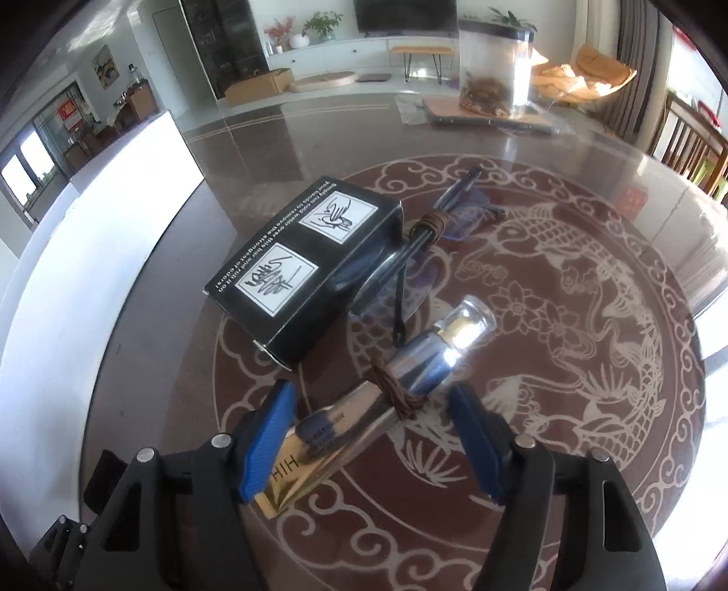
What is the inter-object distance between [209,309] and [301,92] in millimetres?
2582

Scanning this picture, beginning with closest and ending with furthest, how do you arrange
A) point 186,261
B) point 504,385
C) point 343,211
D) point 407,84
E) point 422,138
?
point 504,385 < point 343,211 < point 186,261 < point 422,138 < point 407,84

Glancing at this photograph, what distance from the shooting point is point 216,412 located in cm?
14.2

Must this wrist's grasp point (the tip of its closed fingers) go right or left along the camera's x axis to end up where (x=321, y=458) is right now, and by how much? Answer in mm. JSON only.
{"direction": "left", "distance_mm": 22}

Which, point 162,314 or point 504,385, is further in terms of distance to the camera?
point 162,314

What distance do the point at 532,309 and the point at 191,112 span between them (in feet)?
13.757

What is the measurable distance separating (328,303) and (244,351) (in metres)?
0.065

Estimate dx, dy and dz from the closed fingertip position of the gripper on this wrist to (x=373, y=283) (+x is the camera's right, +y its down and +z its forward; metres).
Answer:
(0.001, -0.051, 0.015)

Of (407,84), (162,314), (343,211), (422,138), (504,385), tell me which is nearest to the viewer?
(504,385)

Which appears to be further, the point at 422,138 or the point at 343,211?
the point at 422,138

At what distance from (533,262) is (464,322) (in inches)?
3.39

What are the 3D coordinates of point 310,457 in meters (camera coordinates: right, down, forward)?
(-0.026, 0.065, 0.111)

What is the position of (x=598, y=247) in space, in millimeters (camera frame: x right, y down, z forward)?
(187, -52, 166)

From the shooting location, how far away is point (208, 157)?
1.016 feet

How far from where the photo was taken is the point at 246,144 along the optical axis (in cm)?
30.4

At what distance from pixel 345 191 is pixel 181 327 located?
0.152 metres

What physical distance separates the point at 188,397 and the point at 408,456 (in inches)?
5.48

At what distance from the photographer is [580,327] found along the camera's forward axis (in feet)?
0.459

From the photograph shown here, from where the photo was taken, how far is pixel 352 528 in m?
0.107

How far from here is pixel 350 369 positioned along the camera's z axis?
147 millimetres

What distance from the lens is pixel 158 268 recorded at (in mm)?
209

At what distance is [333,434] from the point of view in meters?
0.115

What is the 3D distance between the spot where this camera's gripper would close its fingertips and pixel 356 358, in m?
0.025

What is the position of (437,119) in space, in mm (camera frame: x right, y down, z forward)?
(80, -225, 264)

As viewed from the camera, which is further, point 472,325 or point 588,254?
point 588,254

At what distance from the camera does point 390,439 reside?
0.127 meters

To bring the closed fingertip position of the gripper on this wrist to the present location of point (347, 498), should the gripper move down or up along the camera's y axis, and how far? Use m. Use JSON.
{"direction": "down", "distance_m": 0.055}
